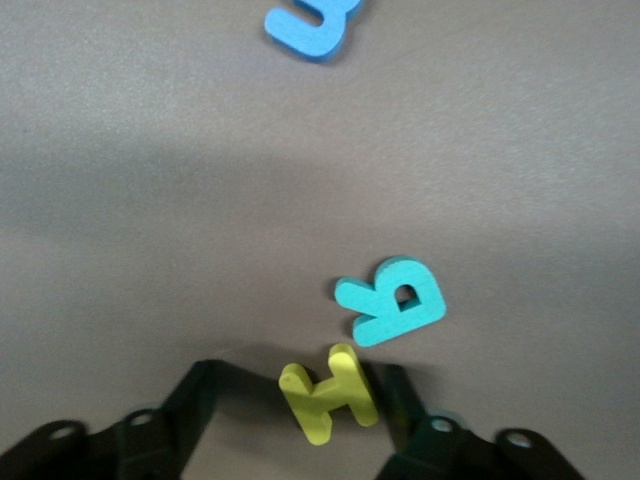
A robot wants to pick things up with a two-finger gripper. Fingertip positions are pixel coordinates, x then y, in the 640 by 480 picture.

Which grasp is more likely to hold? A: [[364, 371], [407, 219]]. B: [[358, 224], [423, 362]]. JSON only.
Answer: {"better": "B", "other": "blocked"}

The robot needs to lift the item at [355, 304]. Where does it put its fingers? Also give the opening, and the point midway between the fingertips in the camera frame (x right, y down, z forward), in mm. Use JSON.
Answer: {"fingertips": [[362, 236], [413, 353]], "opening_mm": 48, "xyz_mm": [24, 19, 140]}

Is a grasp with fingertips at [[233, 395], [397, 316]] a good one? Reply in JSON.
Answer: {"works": false, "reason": "blocked"}

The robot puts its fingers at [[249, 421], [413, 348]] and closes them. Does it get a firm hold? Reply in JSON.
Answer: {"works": true}

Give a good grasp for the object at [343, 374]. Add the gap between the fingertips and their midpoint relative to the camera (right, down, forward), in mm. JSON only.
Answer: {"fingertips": [[269, 415], [394, 364]], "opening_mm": 53, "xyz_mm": [3, 56, 147]}

